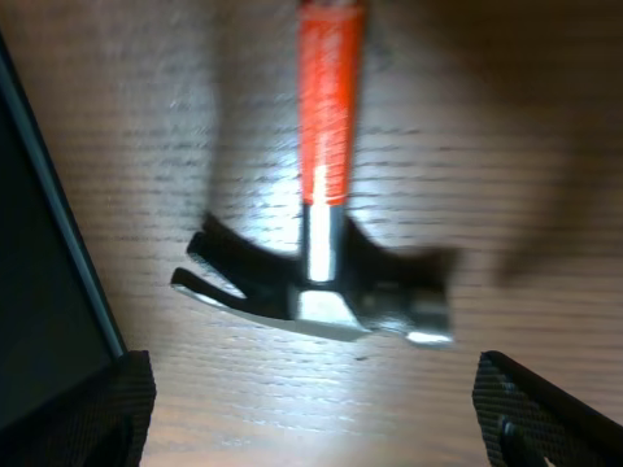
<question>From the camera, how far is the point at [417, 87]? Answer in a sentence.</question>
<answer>That's 3.1 inches.</answer>
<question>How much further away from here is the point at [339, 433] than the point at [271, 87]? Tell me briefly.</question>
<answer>Roughly 3.0 inches.</answer>
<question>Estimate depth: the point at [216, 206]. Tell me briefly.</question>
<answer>Estimated at 4.1 inches.</answer>
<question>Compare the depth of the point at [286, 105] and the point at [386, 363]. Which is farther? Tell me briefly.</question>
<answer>The point at [386, 363], I'd say.</answer>
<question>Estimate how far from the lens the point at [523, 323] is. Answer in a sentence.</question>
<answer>It's about 4.4 inches away.</answer>
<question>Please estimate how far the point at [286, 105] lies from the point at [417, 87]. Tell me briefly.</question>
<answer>Somewhere around 1.0 inches.</answer>
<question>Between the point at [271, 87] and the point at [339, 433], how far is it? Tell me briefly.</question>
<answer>Roughly 5.1 inches.</answer>
